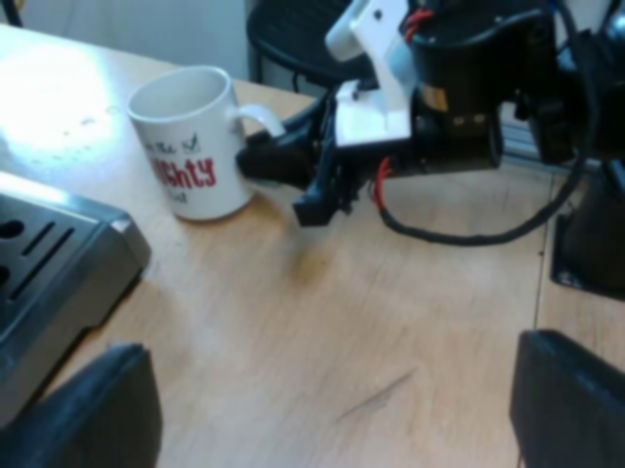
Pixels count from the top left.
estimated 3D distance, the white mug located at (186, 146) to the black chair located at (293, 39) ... 77.5 centimetres
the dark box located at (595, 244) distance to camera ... 43.7 centimetres
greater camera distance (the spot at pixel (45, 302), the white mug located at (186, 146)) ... the white mug located at (186, 146)
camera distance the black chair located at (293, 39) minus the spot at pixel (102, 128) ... 55.5 centimetres
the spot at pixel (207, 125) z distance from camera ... 42.4 centimetres
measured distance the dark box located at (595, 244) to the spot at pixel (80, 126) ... 46.9 centimetres
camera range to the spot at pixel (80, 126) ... 57.6 centimetres
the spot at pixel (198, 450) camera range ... 36.8 centimetres
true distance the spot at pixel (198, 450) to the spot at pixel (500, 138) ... 26.6 centimetres
